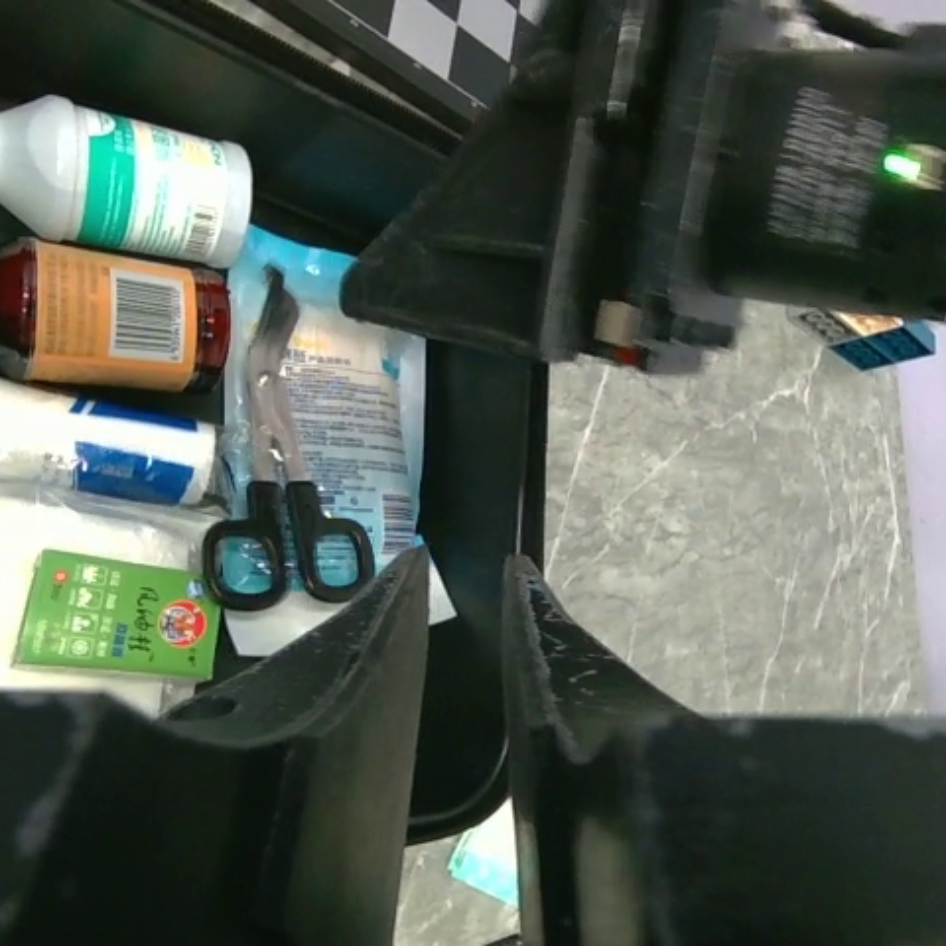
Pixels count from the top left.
Operator: Is the green packet seen at (101,615)'s width under 2 centimetres?
Robot: no
Operator: Okay, and how long is the green packet seen at (101,615) in centimetres? Use a full sentence.
Robot: The longest side of the green packet seen at (101,615) is approximately 6 centimetres.
Operator: How far away from the viewer does the blue-white packet seen at (351,373) sit in centimetres? Use a full sentence.
Robot: The estimated depth of the blue-white packet seen at (351,373) from the camera is 33 centimetres.
